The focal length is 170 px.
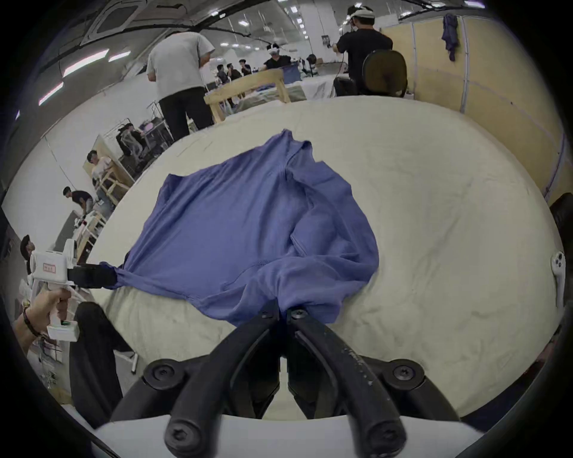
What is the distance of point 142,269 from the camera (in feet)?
0.85

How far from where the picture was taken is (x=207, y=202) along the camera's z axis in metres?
0.32

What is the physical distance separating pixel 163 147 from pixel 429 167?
4302 millimetres

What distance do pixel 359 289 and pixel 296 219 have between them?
11.9 centimetres

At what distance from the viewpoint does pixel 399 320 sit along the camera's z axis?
13.4 cm

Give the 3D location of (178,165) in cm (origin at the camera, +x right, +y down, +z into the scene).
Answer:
(-45.6, -26.6, 58.4)

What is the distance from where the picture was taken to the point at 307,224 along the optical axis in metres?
0.21

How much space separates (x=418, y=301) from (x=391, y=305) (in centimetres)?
3.3

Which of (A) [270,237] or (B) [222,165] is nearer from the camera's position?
(A) [270,237]

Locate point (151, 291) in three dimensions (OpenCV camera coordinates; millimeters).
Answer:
(-242, 111, 224)

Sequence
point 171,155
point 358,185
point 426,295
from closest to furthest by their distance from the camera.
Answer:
point 426,295 → point 358,185 → point 171,155

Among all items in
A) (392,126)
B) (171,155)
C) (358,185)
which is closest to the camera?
(358,185)

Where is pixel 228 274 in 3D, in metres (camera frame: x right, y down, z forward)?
(-0.075, 0.058, 0.207)

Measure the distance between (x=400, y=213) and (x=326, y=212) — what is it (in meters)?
0.11

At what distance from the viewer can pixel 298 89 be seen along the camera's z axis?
138.1 cm

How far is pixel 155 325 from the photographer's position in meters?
0.19

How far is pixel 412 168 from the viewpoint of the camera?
255 mm

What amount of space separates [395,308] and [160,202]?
566mm

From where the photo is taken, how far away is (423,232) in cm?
18.0

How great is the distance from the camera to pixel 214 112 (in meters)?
0.94

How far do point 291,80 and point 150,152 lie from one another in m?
3.13

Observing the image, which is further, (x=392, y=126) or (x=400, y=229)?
(x=392, y=126)

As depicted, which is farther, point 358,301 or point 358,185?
point 358,185
